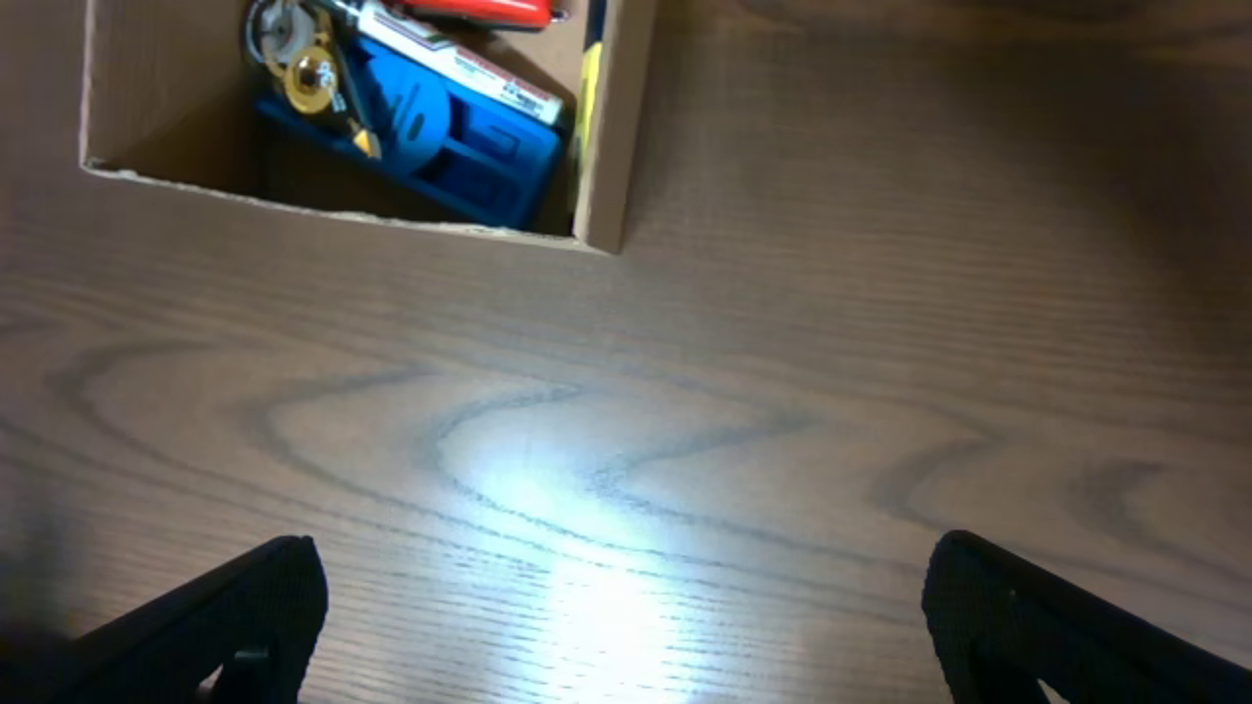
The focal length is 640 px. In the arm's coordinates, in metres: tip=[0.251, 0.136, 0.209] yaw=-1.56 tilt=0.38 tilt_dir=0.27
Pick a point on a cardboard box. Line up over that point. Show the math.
Cardboard box: pixel (177, 133)
Where the gripper would land: (668, 393)
Error right in the picture ≈ -0.205 m
Error up in the picture ≈ 0.114 m
Picture right, in the arm's axes = (cos(yaw), sin(yaw)) = (cos(-1.56), sin(-1.56)) = (0.011, -1.000)
Picture up, in the arm's axes = (-sin(yaw), cos(yaw)) = (1.000, 0.011)
Move = error right · picture right + error up · picture up = -0.205 · (0.011, -1.000) + 0.114 · (1.000, 0.011) = (0.112, 0.206) m
New position = tip + move = (0.251, 0.136) + (0.112, 0.206) = (0.363, 0.342) m
Length of the move = √(0.112² + 0.206²) = 0.234 m
Already lined up (within 0.02 m)? 0.234 ≥ 0.02, so no
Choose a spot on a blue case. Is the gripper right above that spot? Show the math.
Blue case: pixel (472, 153)
Where the gripper would land: (668, 393)
Error right in the picture ≈ -0.089 m
Error up in the picture ≈ 0.112 m
Picture right, in the arm's axes = (cos(yaw), sin(yaw)) = (cos(-1.56), sin(-1.56)) = (0.011, -1.000)
Picture up, in the arm's axes = (-sin(yaw), cos(yaw)) = (1.000, 0.011)
Move = error right · picture right + error up · picture up = -0.089 · (0.011, -1.000) + 0.112 · (1.000, 0.011) = (0.111, 0.090) m
New position = tip + move = (0.251, 0.136) + (0.111, 0.090) = (0.362, 0.226) m
Length of the move = √(0.111² + 0.090²) = 0.143 m
Lined up (within 0.02 m)? 0.143 ≥ 0.02, so no
